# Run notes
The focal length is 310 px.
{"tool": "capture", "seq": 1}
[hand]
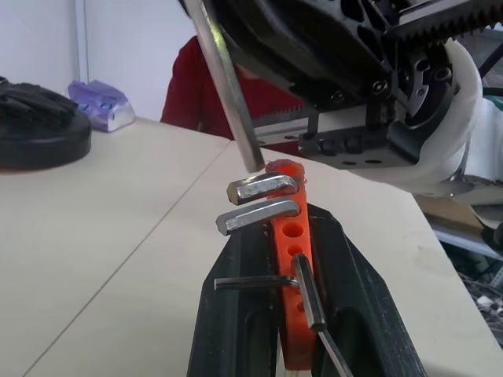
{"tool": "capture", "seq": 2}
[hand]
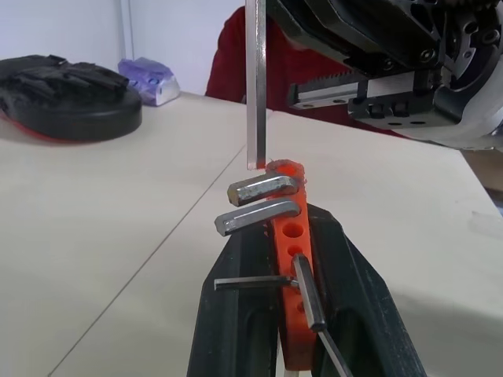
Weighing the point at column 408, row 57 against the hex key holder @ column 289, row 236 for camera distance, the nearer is the hex key holder @ column 289, row 236.
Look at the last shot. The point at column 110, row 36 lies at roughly 35.6 inches from the camera.
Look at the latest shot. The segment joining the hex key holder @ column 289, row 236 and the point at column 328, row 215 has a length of 0.5 inches.
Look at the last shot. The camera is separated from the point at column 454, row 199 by 17.5 inches.
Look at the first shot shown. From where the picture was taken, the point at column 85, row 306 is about 10.0 inches away.
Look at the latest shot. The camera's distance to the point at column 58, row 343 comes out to 8.3 inches.
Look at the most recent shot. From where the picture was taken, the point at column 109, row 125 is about 18.4 inches away.
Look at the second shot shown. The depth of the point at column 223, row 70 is 31.2 inches.
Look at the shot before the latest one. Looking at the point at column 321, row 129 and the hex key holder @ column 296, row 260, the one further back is the point at column 321, row 129.
